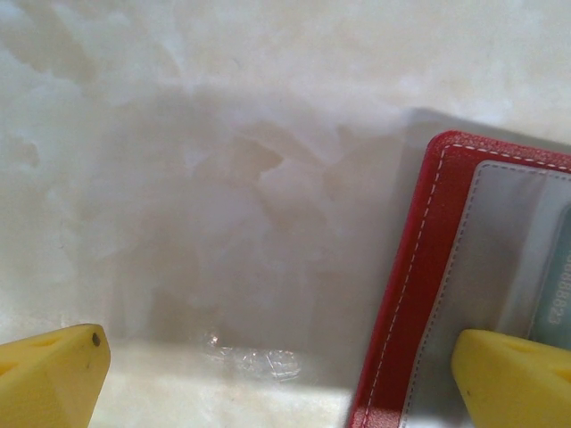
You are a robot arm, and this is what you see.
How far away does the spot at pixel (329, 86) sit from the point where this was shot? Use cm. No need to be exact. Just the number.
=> 9
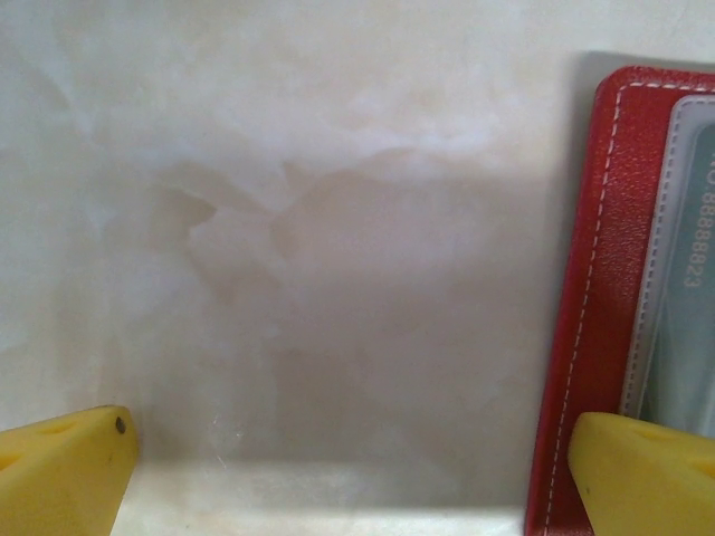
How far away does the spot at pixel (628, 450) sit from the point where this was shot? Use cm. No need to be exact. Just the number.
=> 8
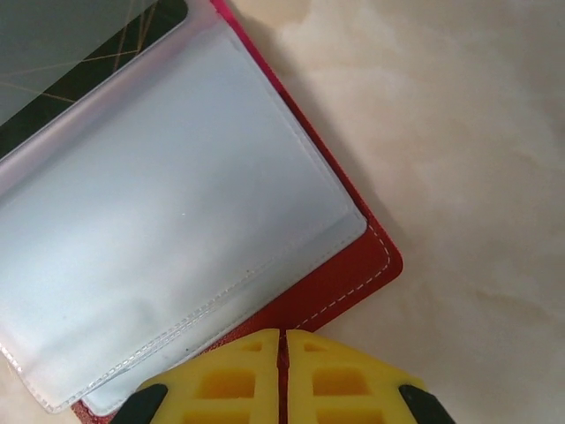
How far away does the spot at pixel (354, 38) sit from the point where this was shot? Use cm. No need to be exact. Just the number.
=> 9
